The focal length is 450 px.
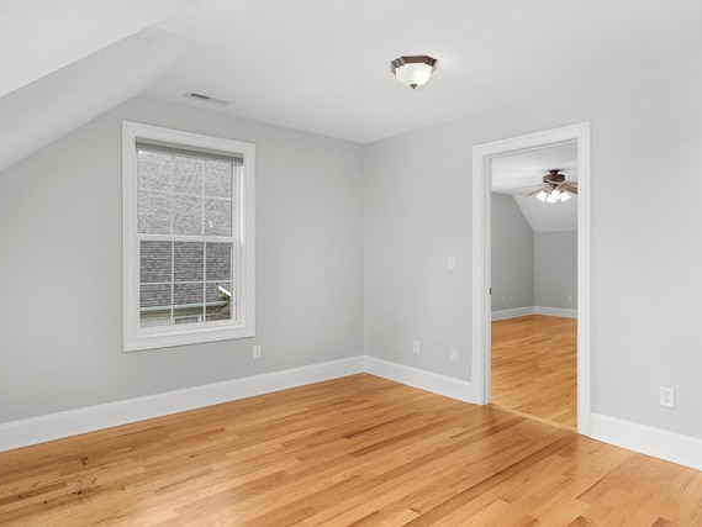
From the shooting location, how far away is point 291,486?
99.2 inches

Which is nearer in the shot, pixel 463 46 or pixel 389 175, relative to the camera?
pixel 463 46

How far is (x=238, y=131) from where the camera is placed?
161 inches

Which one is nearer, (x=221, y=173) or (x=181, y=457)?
(x=181, y=457)

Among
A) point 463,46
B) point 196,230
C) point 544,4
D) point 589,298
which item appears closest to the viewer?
point 544,4

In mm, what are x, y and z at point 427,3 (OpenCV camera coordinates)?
(381, -1291, 2222)

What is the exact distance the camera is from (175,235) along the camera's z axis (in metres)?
3.84

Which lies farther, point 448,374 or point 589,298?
point 448,374

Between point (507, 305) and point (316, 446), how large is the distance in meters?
7.05

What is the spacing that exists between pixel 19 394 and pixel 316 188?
2.94m

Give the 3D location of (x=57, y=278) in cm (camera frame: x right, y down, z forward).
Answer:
(-208, 11, 325)

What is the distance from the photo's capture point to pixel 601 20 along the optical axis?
7.69 feet

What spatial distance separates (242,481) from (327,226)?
8.98 feet

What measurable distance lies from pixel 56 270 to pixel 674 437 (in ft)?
14.0

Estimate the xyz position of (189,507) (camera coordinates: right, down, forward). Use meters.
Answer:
(-0.82, 1.24, 2.31)

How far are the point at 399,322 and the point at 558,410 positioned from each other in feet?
5.50

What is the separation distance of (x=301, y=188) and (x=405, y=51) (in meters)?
2.04

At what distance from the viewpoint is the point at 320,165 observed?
467cm

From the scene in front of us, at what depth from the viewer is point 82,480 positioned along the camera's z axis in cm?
262

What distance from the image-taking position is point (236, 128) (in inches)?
161

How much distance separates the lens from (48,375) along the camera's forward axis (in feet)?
10.5

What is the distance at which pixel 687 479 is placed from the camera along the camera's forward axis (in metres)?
2.54

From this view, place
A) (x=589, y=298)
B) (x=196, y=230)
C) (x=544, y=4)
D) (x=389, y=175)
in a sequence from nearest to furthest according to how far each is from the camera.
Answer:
(x=544, y=4), (x=589, y=298), (x=196, y=230), (x=389, y=175)
